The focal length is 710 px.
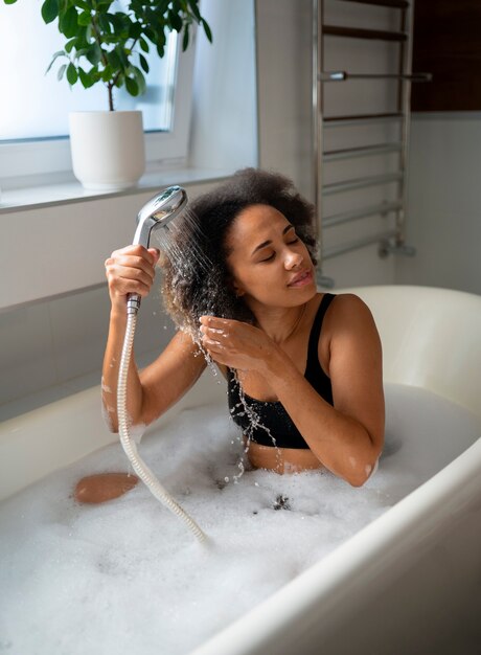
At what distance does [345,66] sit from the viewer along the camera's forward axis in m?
2.59

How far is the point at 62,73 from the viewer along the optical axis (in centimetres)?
179

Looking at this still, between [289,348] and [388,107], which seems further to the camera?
[388,107]

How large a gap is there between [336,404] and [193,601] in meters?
0.42

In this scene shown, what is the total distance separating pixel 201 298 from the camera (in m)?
1.39

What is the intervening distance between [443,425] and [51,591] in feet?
3.55

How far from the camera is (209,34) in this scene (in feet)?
6.42

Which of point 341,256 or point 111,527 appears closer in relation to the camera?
point 111,527

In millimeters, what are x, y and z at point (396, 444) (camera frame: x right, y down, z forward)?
(381, 284, 1731)

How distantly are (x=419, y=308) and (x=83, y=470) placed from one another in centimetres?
112

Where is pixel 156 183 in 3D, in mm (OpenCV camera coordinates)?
(-232, -396, 1960)

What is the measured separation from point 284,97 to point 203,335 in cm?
131

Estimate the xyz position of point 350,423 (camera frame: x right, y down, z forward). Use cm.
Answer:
(19, 17, 123)

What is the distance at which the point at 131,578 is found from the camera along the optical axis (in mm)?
1256

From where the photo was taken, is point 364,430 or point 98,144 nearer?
point 364,430

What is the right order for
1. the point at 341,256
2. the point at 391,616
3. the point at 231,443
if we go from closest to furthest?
the point at 391,616
the point at 231,443
the point at 341,256

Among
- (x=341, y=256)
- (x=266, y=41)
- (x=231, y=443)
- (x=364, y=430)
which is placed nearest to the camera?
(x=364, y=430)

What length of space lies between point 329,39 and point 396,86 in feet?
1.57

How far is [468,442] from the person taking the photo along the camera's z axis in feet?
5.74

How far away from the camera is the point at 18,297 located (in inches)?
61.7

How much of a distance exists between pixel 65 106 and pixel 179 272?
879mm

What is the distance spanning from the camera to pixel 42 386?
190cm

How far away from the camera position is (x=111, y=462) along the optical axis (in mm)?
1644
